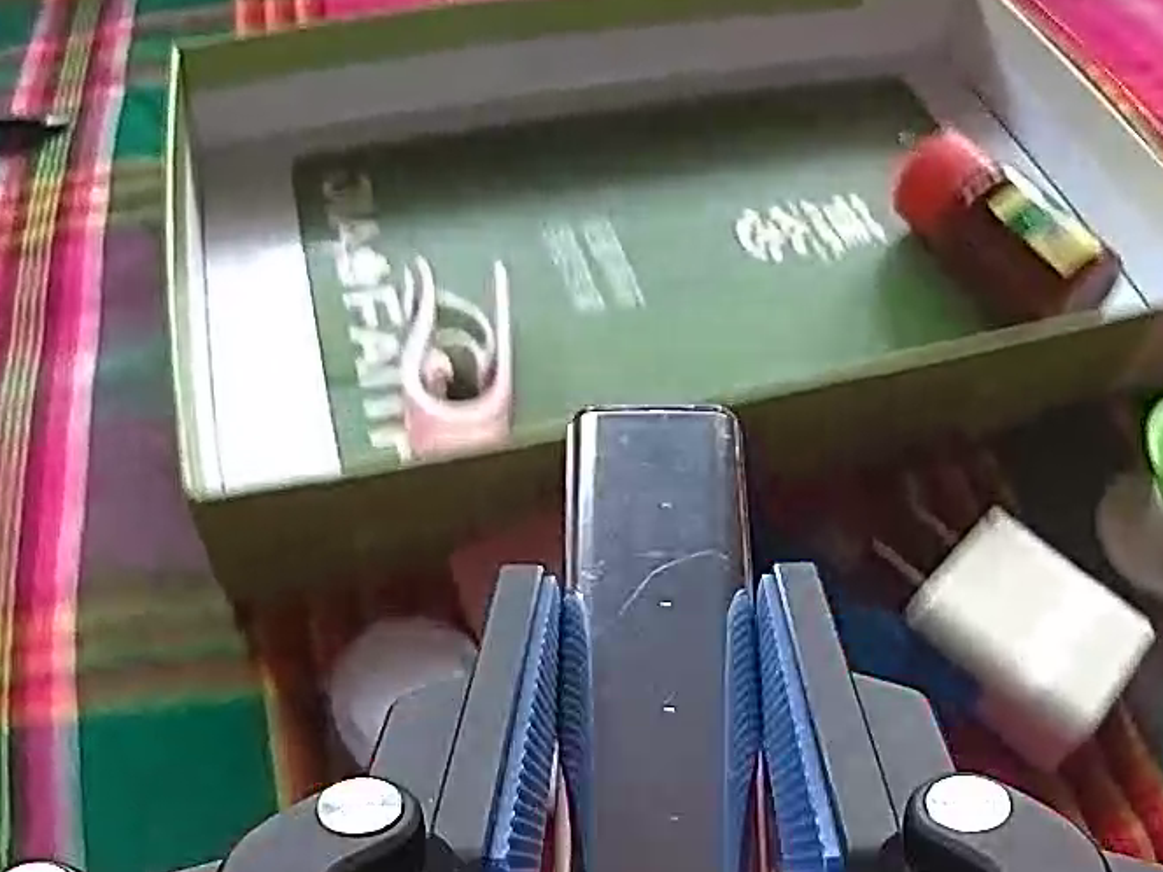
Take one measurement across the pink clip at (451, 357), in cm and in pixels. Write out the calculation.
True size ≈ 2.2 cm
Endpoints: (403, 357), (510, 357)
Size in pixels = 510 - 403 = 107 px
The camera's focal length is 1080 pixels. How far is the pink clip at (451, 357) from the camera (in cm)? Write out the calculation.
Distance = focal length · true size / size in pixels = 1080 · 2.2 / 107 = 22.2 cm
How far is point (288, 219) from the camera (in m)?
0.263
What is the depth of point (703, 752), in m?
0.109
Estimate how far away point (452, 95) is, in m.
0.294
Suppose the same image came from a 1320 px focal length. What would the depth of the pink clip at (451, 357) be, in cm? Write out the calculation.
Distance = focal length · true size / size in pixels = 1320 · 2.2 / 107 = 27.1 cm
